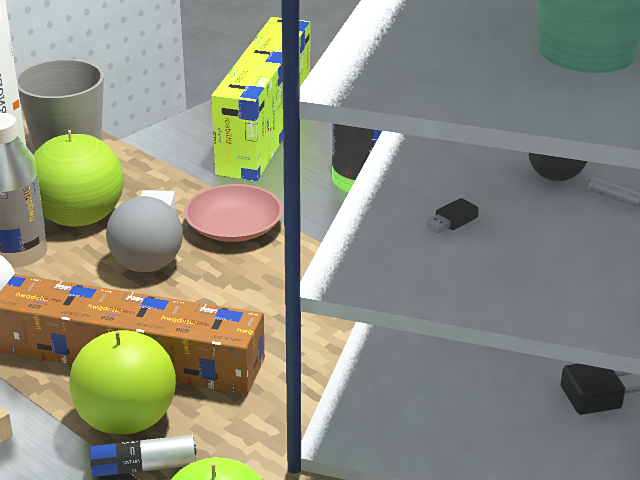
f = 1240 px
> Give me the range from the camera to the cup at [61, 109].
111.3 cm or so.
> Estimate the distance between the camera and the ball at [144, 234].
The depth is 100.6 cm.
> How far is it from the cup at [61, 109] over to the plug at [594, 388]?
roughly 53.5 cm
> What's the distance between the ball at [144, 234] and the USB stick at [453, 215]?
They're about 29.0 cm apart.
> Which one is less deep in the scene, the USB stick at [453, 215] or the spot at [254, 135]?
The nearer one is the USB stick at [453, 215].
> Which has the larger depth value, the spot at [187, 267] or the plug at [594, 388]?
The spot at [187, 267] is more distant.
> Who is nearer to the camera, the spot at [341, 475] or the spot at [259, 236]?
I'd say the spot at [341, 475].
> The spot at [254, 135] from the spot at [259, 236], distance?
About 10.8 cm.
